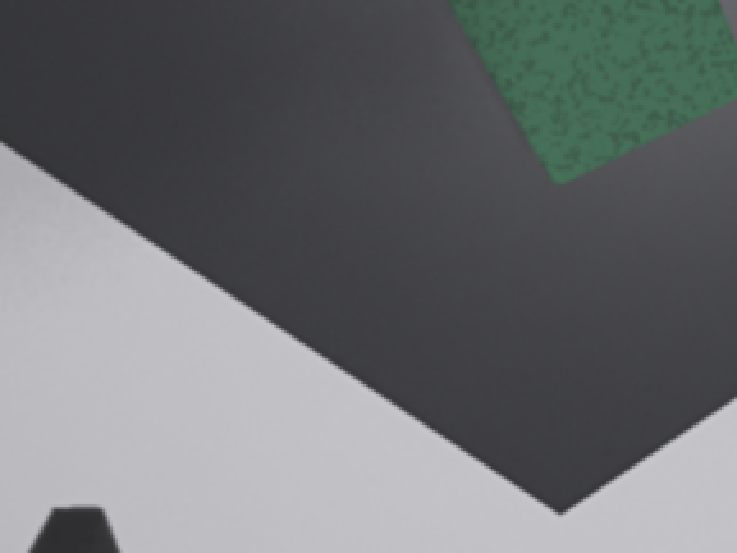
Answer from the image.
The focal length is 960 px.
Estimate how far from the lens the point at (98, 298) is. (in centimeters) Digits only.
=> 37.8
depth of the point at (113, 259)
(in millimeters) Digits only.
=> 367
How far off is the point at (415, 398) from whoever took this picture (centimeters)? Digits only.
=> 39.5
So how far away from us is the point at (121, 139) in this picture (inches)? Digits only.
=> 13.3
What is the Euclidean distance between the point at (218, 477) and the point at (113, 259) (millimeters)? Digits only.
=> 116
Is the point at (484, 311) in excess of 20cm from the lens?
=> Yes
